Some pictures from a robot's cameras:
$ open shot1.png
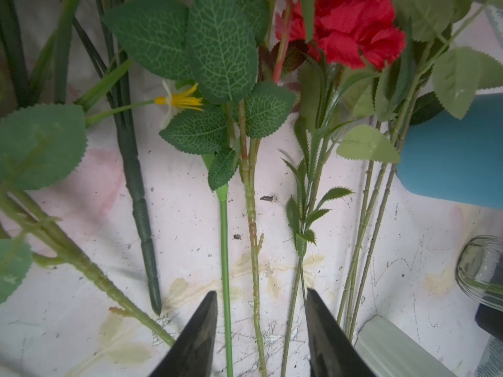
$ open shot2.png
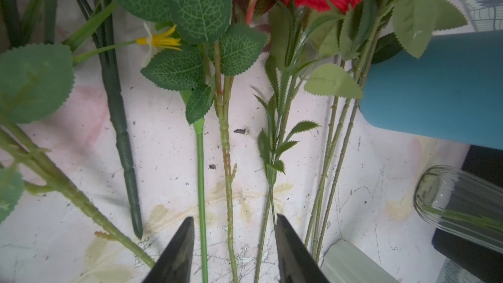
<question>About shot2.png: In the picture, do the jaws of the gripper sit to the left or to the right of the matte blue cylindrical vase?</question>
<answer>left</answer>
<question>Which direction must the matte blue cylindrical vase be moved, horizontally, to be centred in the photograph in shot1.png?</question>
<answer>left</answer>
